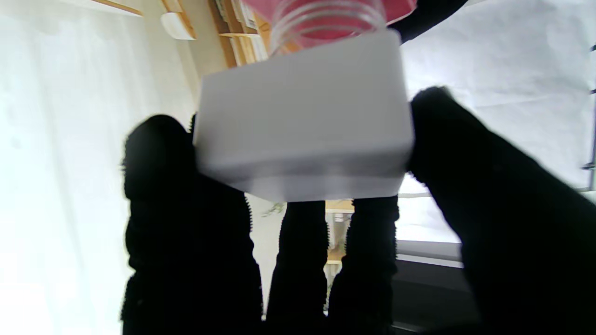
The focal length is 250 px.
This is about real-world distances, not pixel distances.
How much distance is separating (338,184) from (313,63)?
0.04 meters

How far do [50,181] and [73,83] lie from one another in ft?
0.39

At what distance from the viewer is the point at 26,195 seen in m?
0.25

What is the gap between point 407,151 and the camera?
6.5 centimetres

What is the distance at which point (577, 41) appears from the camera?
114.4cm

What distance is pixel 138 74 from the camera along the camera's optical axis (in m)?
0.35

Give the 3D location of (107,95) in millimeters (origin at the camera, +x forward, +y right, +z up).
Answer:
(315, -230, 92)

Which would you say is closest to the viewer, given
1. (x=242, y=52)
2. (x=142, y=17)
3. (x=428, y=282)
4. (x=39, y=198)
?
(x=39, y=198)

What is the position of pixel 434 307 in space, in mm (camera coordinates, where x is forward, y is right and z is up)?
(3156, 1783, -1727)

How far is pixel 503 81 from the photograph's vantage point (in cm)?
130.2

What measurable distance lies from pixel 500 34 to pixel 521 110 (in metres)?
0.40

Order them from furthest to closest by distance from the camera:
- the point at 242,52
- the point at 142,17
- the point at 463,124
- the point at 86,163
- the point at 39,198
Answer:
the point at 242,52 > the point at 142,17 > the point at 86,163 > the point at 39,198 > the point at 463,124

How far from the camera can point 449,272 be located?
330.9cm

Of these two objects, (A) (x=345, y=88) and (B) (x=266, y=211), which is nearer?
(A) (x=345, y=88)

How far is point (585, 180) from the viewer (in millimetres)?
1176

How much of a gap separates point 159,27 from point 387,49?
17.13 inches

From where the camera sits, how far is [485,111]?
1.35 metres

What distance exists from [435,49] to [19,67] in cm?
168.6

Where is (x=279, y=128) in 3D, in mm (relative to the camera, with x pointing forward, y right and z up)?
(72, -3, 12)

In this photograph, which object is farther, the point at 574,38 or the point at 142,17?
the point at 574,38

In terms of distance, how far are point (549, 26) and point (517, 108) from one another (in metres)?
0.39

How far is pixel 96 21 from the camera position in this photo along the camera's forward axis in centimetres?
32.7

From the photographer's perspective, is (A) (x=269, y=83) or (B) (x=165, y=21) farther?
(B) (x=165, y=21)
